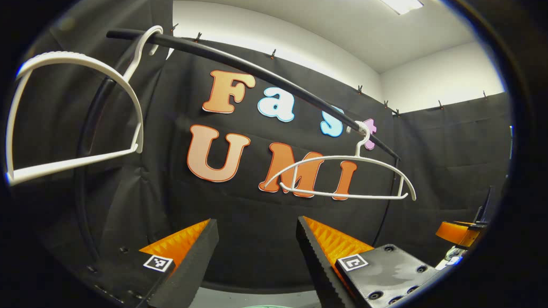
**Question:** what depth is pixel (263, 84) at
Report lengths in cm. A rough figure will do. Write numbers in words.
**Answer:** ninety-five centimetres

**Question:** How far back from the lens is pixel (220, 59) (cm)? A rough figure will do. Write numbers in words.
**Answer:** seventeen centimetres

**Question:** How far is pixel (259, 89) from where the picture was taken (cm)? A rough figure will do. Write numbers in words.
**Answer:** ninety-four centimetres

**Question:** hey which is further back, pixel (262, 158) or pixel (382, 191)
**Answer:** pixel (382, 191)

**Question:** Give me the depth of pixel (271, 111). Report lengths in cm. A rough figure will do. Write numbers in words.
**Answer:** ninety-five centimetres

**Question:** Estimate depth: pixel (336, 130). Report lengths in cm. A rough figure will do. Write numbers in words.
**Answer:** one hundred centimetres

